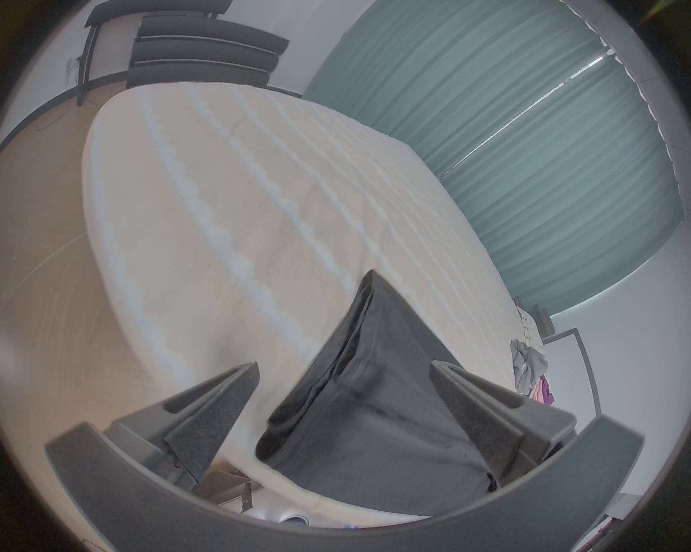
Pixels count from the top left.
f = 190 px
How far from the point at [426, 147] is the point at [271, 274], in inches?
Around 65.9 inches
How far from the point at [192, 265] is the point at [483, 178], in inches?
Around 67.9 inches
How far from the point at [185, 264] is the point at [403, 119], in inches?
Around 70.6 inches
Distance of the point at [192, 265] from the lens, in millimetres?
Around 108 millimetres
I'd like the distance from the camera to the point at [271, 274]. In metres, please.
Around 0.143 metres
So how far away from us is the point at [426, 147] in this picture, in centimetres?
Around 124.5 centimetres
